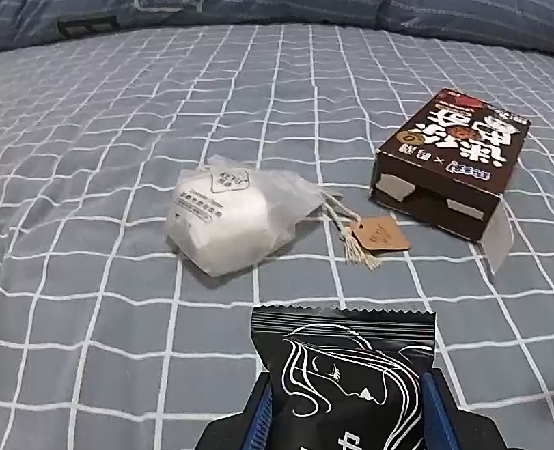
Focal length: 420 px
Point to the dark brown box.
column 451, row 169

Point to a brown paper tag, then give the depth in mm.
column 383, row 235, 276 millimeters

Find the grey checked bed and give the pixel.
column 45, row 247

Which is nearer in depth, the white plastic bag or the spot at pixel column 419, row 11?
the white plastic bag

